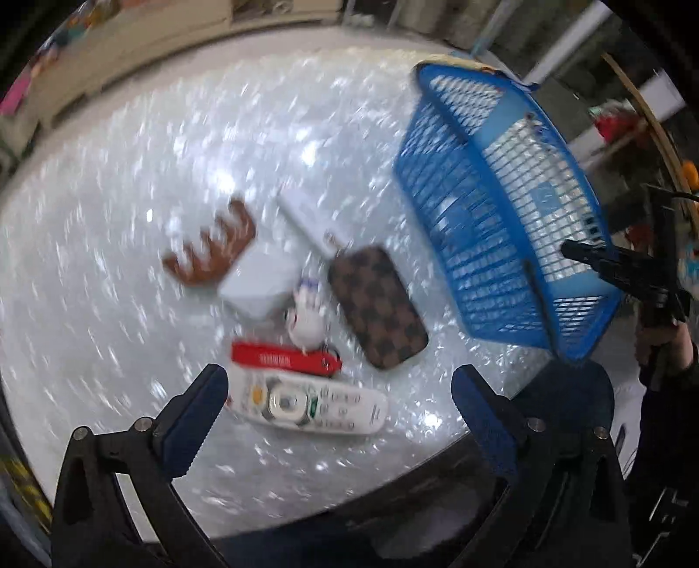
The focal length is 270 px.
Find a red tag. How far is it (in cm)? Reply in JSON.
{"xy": [284, 360], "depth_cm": 20.4}
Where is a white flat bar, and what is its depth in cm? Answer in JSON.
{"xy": [313, 223], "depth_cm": 24.0}
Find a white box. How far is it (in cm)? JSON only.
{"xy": [258, 284], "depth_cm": 20.6}
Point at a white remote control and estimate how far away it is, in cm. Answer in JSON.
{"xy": [308, 403], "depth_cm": 19.7}
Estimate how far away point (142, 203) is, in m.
0.221
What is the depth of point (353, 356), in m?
0.239
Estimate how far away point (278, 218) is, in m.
0.248
